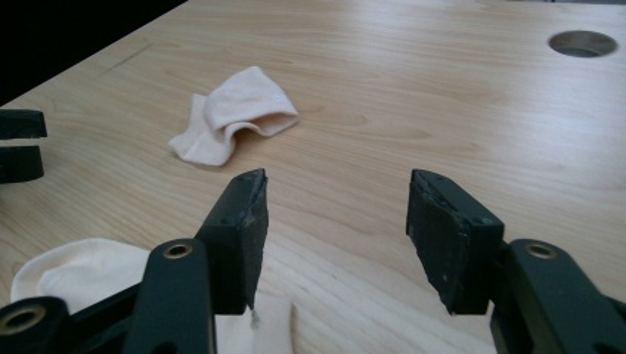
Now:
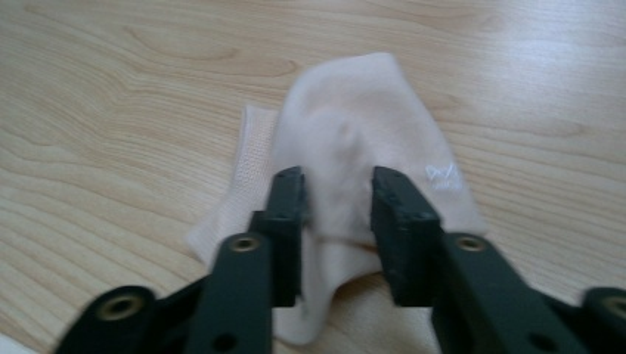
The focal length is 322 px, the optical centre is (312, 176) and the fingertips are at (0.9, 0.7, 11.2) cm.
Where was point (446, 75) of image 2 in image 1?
[469, 130]
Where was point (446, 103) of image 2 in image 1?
[470, 147]
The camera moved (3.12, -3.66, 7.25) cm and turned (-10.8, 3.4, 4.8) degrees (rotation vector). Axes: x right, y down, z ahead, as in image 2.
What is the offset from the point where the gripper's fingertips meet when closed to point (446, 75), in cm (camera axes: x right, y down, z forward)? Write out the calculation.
Match in image 1: (469, 130)
Lens distortion: small
With the camera's turn undone = (469, 130) rotated by (10.8, -3.4, -4.8) degrees = (446, 55)
Parallax in y = 55 - 75 = -20 px
Pixels from centre = 55 - 176 = -121 px
Depth = (focal length * move down - pixels from centre * move ahead) / parallax = (322 * (-3.66) - (-121) * 7.25) / (-20) = (-1178.52 - (-877.25)) / (-20) = -301.27 / (-20) = 15.1 cm
Right of the camera = (x - centre x) * depth / focal length = (446 - 312) * 15.1 / 322 = 6.3 cm
Down from the camera = (y - centre y) * depth / focal length = (75 - 176) * 15.1 / 322 = -4.7 cm
From the fingertips = (right, down, depth) - fingertips = (6.3, -4.7, 15.1) - (0.9, 0.7, 11.2) = (5.4, -5.4, 3.9) cm
If I closed now, would that point be between the fingertips? no
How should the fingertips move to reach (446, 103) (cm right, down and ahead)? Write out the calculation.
Match in image 1: (470, 147)
Lens distortion: small
With the camera's turn undone = (470, 147) rotated by (10.8, -3.4, -4.8) degrees = (447, 73)
Parallax in y = 73 - 103 = -30 px
Pixels from centre = 73 - 176 = -103 px
Depth = (focal length * move down - pixels from centre * move ahead) / parallax = (322 * (-3.66) - (-103) * 7.25) / (-30) = (-1178.52 - (-746.75)) / (-30) = -431.77 / (-30) = 14.4 cm
Right of the camera = (x - centre x) * depth / focal length = (446 - 312) * 14.4 / 322 = 6.0 cm
Down from the camera = (y - centre y) * depth / focal length = (103 - 176) * 14.4 / 322 = -3.3 cm
From the fingertips = (right, down, depth) - fingertips = (6.0, -3.3, 14.4) - (0.9, 0.7, 11.2) = (5.1, -4.0, 3.2) cm
If I closed now, would that point be between the fingertips? no
